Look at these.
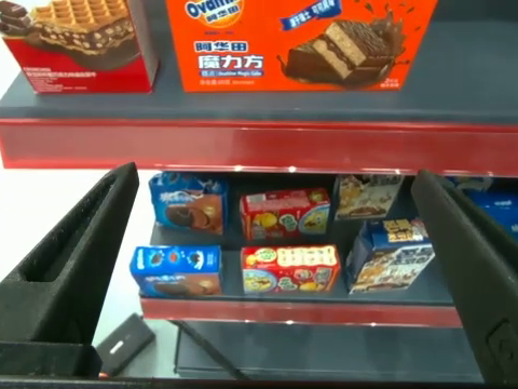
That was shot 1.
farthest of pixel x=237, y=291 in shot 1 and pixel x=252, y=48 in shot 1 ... Pixel x=237, y=291 in shot 1.
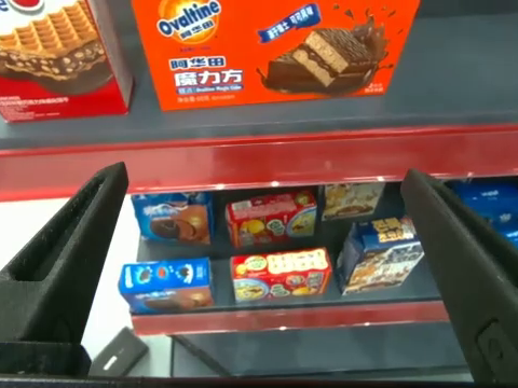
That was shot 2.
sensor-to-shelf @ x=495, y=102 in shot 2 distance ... 0.261 m.
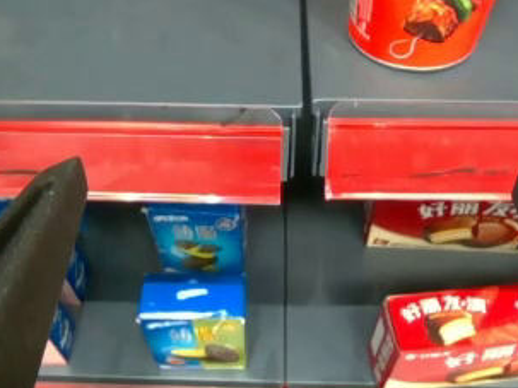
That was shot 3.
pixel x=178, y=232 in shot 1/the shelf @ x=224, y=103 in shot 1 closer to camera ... The shelf @ x=224, y=103 in shot 1.
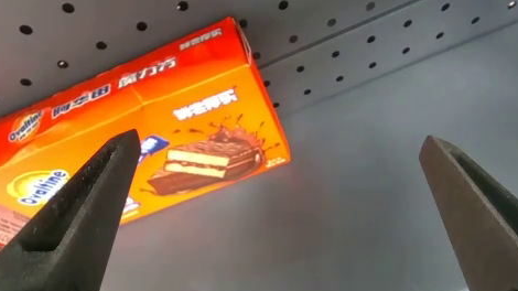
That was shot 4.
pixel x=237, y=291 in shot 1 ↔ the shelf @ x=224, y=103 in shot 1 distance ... 0.387 m.
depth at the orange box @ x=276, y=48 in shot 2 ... 0.220 m.
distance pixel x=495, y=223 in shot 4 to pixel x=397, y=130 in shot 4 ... 0.166 m.
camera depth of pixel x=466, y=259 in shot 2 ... 0.094 m.
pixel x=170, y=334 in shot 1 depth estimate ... 1.001 m.
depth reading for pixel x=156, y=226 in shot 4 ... 0.257 m.
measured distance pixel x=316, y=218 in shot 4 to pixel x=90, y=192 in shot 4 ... 0.164 m.
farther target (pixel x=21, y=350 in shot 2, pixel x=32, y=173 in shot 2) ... Pixel x=32, y=173 in shot 2.
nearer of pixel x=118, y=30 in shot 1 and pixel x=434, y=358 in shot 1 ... Pixel x=118, y=30 in shot 1.
